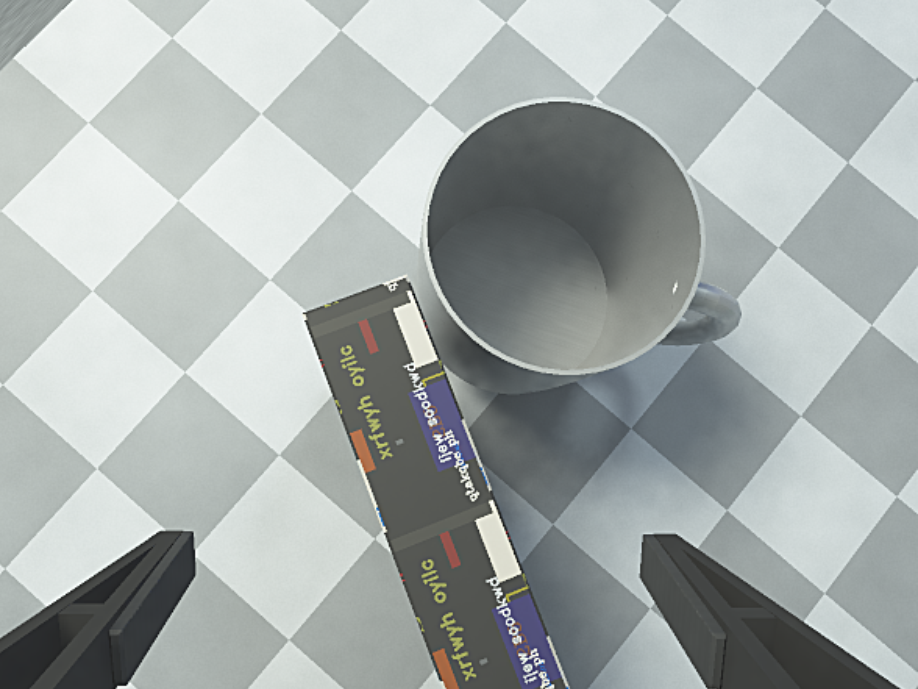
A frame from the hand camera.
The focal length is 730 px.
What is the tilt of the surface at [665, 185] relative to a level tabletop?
Approximately 90°
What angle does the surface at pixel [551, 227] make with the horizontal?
Approximately 1°
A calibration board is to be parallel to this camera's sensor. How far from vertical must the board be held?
Approximately 80°
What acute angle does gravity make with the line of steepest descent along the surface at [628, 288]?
Approximately 2°
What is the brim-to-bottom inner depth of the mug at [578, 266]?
Approximately 9.1 cm
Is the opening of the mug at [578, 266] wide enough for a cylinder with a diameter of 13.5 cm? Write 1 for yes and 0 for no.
0
